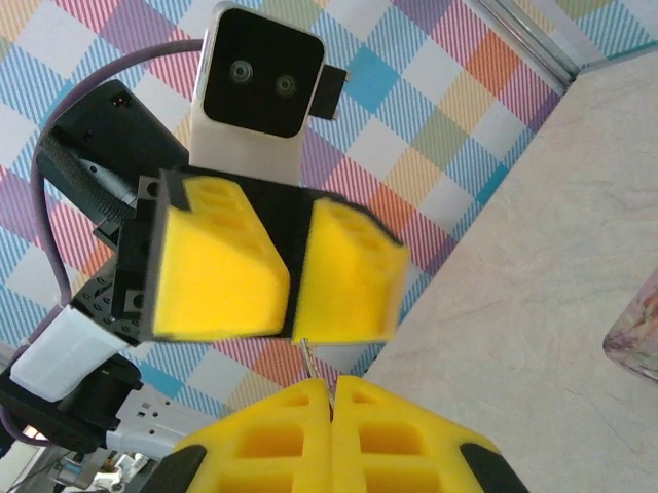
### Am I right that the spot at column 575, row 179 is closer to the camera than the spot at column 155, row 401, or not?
no

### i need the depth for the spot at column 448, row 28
731mm

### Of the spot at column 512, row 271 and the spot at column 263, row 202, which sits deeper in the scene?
the spot at column 512, row 271

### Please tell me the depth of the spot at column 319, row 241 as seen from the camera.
148mm

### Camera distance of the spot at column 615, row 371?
365mm

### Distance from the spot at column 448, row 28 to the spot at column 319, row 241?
743mm

